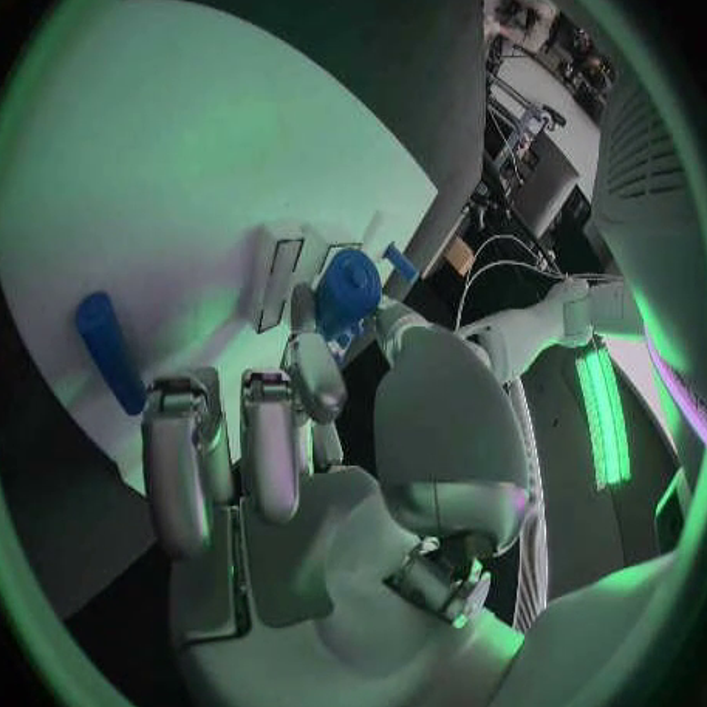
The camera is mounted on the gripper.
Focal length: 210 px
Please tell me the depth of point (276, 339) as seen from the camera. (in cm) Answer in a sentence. Relative to the camera, point (276, 339) sits at a depth of 16.9 centimeters.
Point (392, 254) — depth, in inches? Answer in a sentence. Looking through the camera, point (392, 254) is about 8.8 inches away.
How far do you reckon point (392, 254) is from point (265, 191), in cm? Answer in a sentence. A string stretched from point (392, 254) to point (265, 191) would measure 17.1 centimeters.
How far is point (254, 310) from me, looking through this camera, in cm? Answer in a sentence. The camera sees point (254, 310) at a depth of 11.7 centimeters.
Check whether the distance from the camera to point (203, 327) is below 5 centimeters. no
